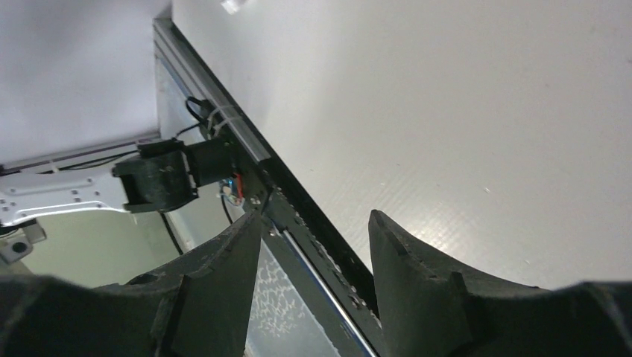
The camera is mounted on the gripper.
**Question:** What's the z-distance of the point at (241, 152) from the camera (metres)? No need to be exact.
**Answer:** 0.46 metres.

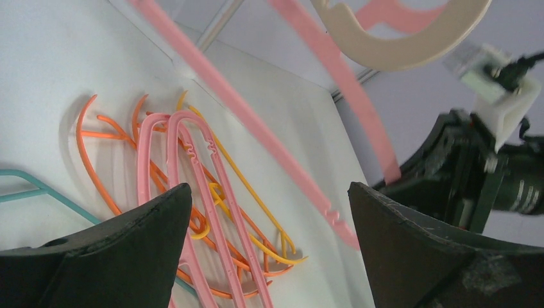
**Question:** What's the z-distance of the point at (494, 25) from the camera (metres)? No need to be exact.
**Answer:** 0.72 metres.

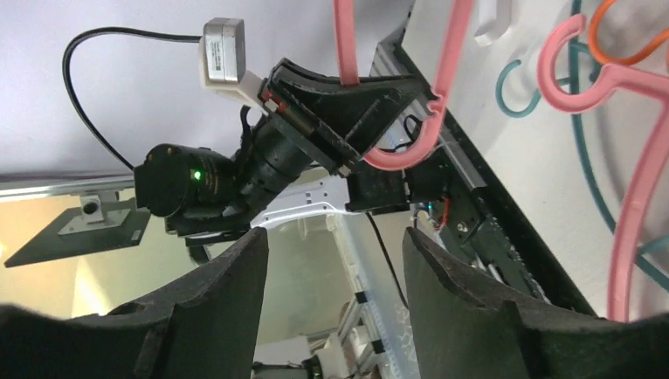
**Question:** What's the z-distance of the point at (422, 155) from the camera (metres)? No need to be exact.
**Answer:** 0.35 metres.

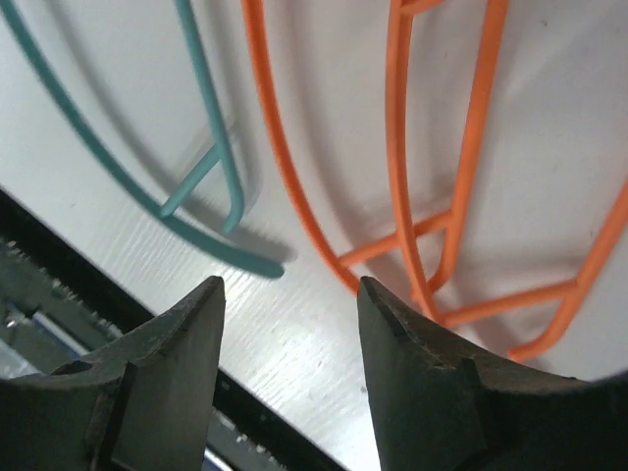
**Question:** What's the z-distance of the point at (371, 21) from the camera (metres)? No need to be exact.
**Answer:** 0.16 metres.

